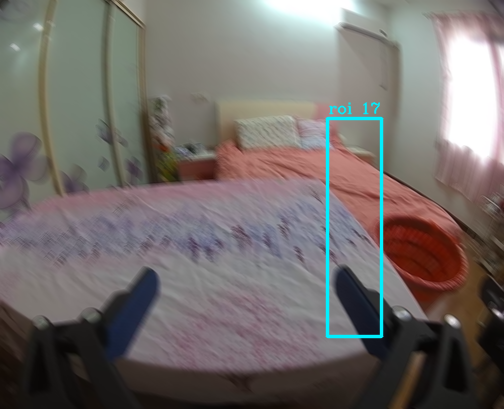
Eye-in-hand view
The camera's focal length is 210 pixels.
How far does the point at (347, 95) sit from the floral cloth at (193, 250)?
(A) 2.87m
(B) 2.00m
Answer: A
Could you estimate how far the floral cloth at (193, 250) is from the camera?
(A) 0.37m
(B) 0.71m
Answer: A
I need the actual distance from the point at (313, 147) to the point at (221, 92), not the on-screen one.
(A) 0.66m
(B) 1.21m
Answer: B
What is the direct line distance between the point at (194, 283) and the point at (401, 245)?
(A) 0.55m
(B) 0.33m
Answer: A
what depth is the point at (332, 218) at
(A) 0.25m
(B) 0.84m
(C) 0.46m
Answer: C
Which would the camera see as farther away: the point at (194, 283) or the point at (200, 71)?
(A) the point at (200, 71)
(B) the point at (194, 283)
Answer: A
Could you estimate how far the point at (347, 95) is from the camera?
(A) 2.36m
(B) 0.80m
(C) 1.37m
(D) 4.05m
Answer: A
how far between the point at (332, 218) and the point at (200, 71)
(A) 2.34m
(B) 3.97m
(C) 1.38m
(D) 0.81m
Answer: A
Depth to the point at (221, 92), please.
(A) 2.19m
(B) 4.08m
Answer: A
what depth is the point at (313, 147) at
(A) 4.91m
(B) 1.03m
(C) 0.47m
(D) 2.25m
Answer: D
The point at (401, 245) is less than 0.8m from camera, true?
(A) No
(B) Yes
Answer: B
